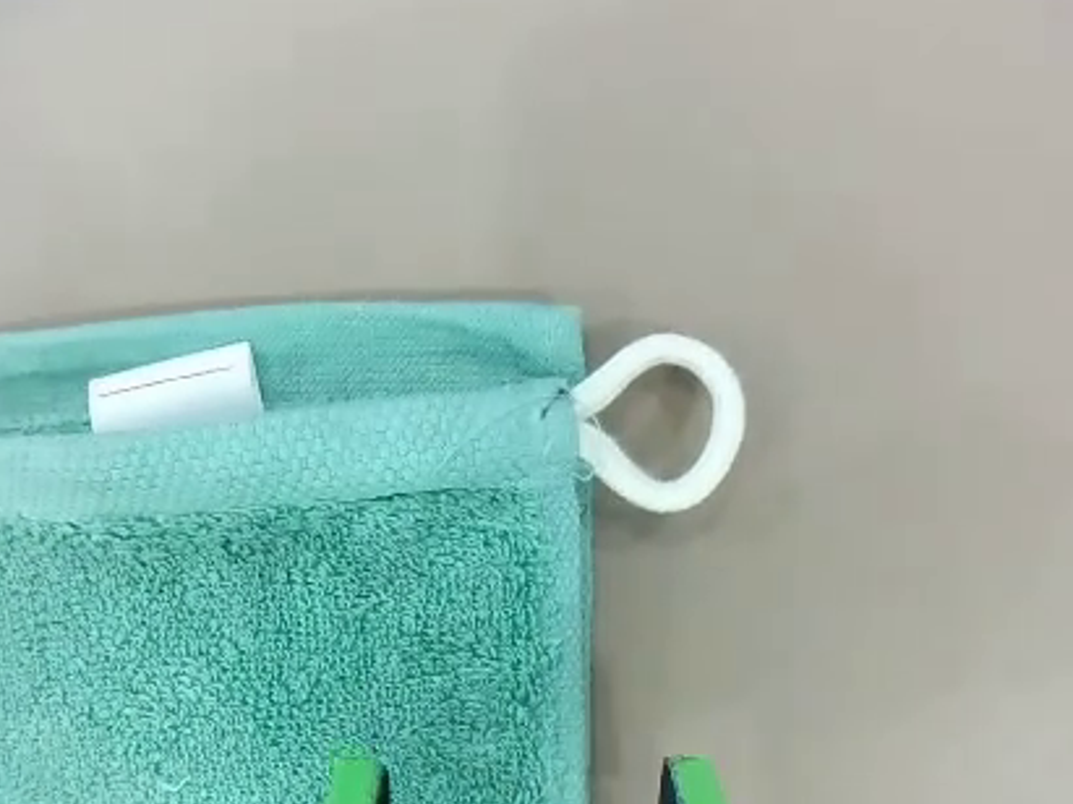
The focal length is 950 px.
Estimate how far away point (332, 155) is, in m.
0.150
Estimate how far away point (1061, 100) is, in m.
0.143
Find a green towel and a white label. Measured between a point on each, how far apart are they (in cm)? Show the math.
Green towel: pixel (22, 680), depth ~ 17.0 cm
White label: pixel (207, 387), depth ~ 15.8 cm
Gap in the image plane ~ 7.0 cm
Depth gap = 17.0 - 15.8 = 1.2 cm
Total distance = sqrt(gap in the image plane**2 + depth gap**2) = sqrt(7.0**2 + 1.2**2) = 7.1 cm
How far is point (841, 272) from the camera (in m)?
0.152
